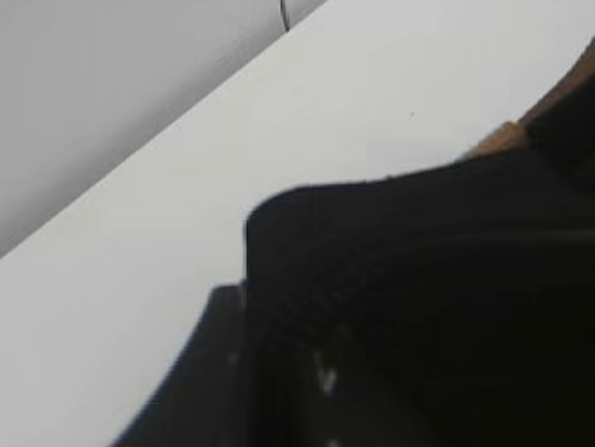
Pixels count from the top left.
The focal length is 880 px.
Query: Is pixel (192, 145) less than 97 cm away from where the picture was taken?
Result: Yes
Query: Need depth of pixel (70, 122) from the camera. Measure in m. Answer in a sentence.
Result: Relative to the camera, pixel (70, 122) sits at a depth of 0.474 m.
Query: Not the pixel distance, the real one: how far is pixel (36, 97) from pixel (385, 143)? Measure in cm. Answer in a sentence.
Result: The actual distance between pixel (36, 97) and pixel (385, 143) is close to 18.4 cm.
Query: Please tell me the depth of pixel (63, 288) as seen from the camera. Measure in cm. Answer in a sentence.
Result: From the lens, pixel (63, 288) is about 42.1 cm away.
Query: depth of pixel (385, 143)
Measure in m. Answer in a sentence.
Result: The depth of pixel (385, 143) is 0.457 m.
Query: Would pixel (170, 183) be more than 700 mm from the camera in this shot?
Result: No
